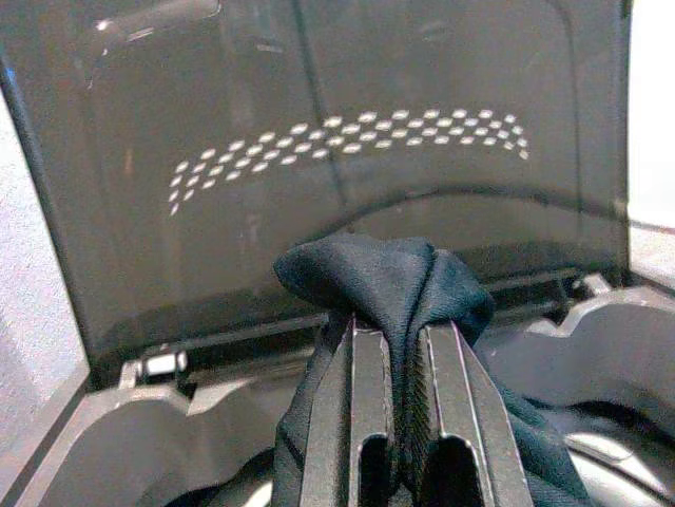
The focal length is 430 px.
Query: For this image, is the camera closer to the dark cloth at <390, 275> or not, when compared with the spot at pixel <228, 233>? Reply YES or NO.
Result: YES
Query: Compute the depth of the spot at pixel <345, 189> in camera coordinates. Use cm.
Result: 29.3 cm
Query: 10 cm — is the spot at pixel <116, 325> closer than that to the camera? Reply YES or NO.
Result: NO
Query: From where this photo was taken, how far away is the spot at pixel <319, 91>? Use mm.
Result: 275 mm
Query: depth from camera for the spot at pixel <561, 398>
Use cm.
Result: 31.9 cm
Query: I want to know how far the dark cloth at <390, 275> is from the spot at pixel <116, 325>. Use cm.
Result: 26.2 cm
